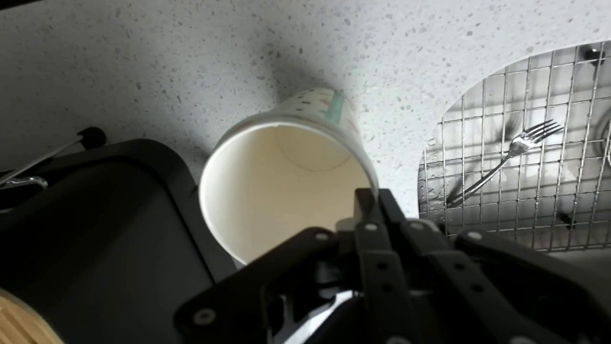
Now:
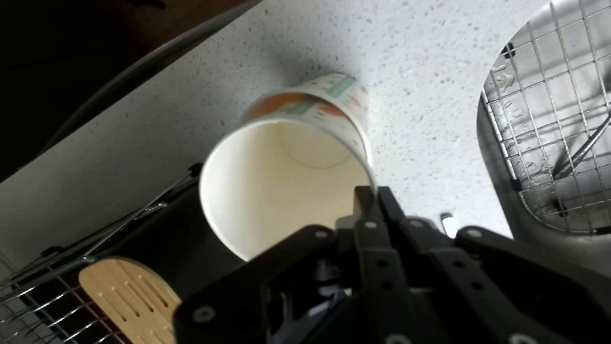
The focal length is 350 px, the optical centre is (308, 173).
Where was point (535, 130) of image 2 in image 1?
[444, 161]
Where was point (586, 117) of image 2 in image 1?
[484, 159]
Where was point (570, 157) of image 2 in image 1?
[463, 191]
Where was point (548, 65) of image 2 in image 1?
[468, 106]
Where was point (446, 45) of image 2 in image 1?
[416, 72]
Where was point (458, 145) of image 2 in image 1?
[399, 173]
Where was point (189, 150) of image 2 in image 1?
[83, 108]
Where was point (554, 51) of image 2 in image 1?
[476, 95]
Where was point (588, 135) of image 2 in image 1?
[481, 175]
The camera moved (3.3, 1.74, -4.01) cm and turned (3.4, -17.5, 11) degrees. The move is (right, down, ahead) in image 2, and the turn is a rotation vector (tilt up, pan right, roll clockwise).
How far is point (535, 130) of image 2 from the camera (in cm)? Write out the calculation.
In image 1: (444, 161)
Lens distortion: small
Corrected for the turn = (444, 161) rotated by (-3.4, 17.5, -11) degrees = (583, 139)
Parallax in x = 583 - 535 = 48 px
Pixels from centre = 583 - 308 = 275 px
Depth = (focal length * move right - pixels from centre * move ahead) / parallax = (350 * 3.3 - 275 * (-4.01)) / 48 = (1155 - (-1102.75)) / 48 = 2257.75 / 48 = 47.0 cm
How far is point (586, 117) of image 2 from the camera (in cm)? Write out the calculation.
In image 1: (484, 159)
Lens distortion: small
Corrected for the turn = (484, 159) rotated by (-3.4, 17.5, -11) degrees = (640, 126)
Parallax in x = 640 - 586 = 54 px
Pixels from centre = 640 - 308 = 332 px
Depth = (focal length * move right - pixels from centre * move ahead) / parallax = (350 * 3.3 - 332 * (-4.01)) / 54 = (1155 - (-1331.32)) / 54 = 2486.32 / 54 = 46.0 cm
